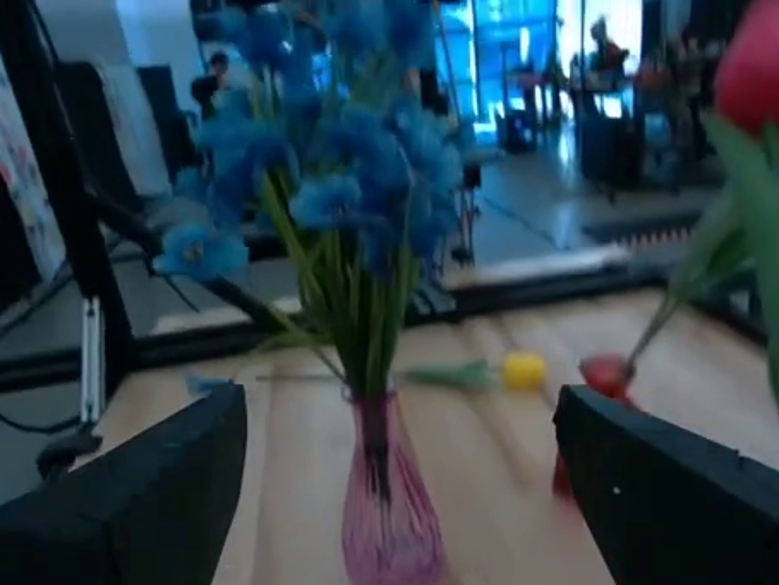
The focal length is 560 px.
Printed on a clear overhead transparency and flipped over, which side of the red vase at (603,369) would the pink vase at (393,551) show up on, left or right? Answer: Right.
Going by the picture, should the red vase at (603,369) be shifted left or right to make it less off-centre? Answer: Left.
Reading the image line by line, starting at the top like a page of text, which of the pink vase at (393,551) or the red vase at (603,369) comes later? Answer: The pink vase.
